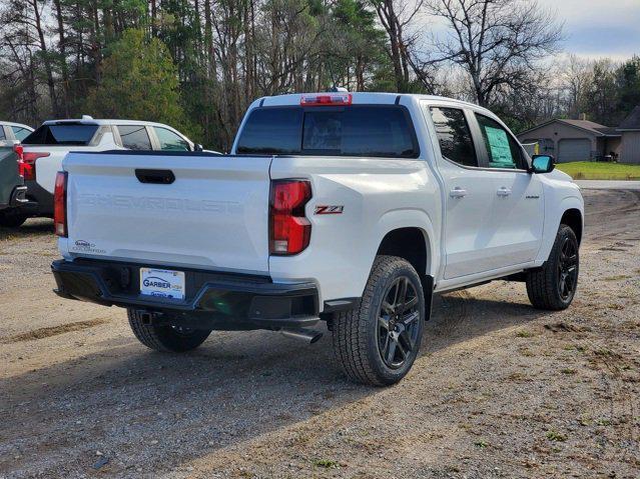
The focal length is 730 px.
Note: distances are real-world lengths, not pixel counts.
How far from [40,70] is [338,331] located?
152 feet

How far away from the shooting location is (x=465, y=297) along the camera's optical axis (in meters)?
8.29

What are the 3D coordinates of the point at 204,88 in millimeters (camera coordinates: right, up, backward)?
(-6917, 9081, -44130)

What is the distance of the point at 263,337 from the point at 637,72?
77.8 m

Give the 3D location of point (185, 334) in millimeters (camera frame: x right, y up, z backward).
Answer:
(-1082, -767, -5927)

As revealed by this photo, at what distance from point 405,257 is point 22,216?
11050 mm

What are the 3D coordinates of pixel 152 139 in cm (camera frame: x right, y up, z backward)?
(-318, 190, -1397)

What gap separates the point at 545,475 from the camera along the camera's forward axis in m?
3.64

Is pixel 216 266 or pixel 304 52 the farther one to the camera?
pixel 304 52

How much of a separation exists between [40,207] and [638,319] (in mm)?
9883

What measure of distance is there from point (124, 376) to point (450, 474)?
2.68 metres

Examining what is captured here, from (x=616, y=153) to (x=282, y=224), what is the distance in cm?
6802

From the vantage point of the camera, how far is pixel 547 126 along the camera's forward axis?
65.0 metres

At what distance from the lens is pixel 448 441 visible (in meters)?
4.07

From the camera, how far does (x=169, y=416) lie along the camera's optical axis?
4.48m

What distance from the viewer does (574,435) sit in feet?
13.6

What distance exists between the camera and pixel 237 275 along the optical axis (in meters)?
4.28

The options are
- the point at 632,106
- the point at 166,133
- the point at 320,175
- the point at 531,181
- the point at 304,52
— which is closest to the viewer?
the point at 320,175

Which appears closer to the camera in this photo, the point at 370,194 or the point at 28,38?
the point at 370,194

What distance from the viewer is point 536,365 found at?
217 inches

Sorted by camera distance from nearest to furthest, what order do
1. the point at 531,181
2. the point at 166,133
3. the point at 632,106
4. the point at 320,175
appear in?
1. the point at 320,175
2. the point at 531,181
3. the point at 166,133
4. the point at 632,106

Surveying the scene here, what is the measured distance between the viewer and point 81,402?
4.77 m

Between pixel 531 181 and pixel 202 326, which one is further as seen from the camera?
pixel 531 181
